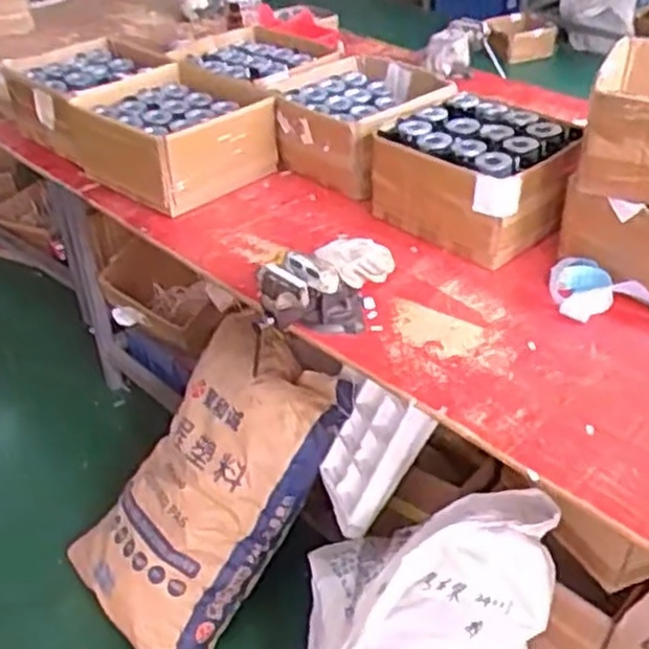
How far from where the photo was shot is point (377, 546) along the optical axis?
1.525 meters

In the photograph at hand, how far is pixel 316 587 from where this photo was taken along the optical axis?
1416mm

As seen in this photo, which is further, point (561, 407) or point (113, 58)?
point (113, 58)

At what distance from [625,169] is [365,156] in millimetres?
507

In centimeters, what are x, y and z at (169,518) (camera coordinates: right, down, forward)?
(-30.6, 38.3, 156.4)

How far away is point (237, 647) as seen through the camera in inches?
63.40

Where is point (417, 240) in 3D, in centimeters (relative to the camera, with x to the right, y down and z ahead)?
(17.8, -16.2, 150.8)

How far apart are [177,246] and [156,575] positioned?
644mm

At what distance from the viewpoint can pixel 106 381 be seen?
7.347ft

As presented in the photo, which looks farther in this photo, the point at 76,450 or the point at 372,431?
the point at 76,450

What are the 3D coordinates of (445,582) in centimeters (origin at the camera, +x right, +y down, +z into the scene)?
(20.7, 44.2, 134.9)

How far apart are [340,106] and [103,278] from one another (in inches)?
31.63

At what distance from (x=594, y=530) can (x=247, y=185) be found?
0.970 m

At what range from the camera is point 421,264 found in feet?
4.756

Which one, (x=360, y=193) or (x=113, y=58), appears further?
(x=113, y=58)

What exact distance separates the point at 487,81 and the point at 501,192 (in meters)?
0.888

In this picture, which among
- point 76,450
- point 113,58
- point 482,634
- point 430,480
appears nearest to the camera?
point 482,634

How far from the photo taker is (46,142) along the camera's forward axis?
176.1 centimetres

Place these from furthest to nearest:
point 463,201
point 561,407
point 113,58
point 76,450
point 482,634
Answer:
point 76,450 → point 113,58 → point 463,201 → point 482,634 → point 561,407

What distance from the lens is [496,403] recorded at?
3.689 ft

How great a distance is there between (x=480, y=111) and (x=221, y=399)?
0.776 m

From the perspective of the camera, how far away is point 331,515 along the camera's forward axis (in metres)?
1.588

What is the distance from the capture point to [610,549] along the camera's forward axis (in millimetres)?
1295
